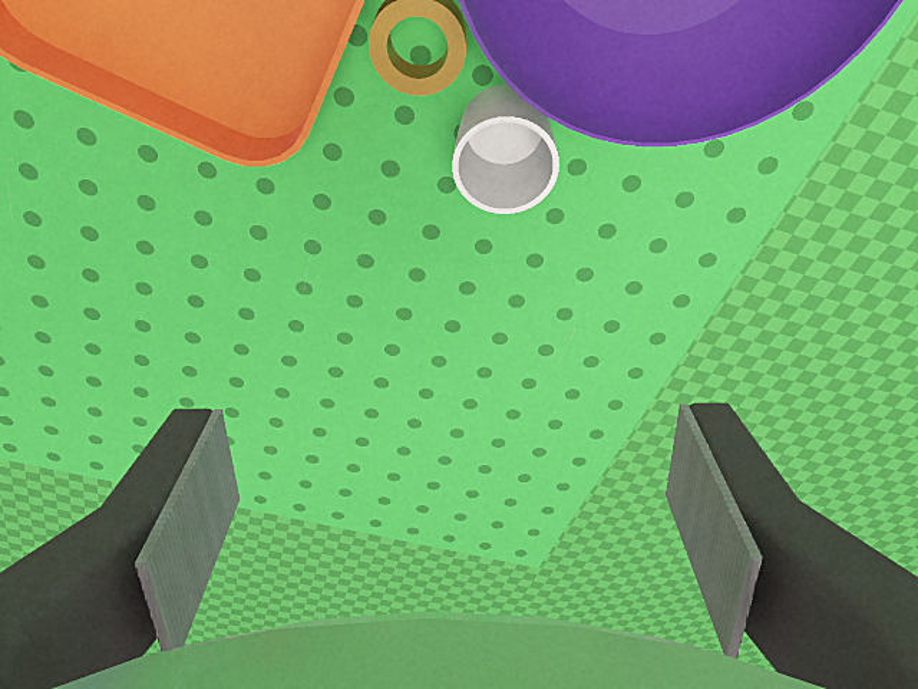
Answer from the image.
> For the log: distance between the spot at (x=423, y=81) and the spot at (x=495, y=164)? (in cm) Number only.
7.0
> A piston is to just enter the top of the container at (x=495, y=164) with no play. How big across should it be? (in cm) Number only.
5.0
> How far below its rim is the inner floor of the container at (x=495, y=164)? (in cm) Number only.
4.7
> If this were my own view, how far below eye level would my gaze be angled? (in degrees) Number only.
49
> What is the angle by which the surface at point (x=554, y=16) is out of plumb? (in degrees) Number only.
48
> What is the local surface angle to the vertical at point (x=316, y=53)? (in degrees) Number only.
90
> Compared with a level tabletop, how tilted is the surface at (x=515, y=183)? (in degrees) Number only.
86
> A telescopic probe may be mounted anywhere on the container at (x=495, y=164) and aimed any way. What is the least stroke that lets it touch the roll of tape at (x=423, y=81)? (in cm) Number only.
1.8
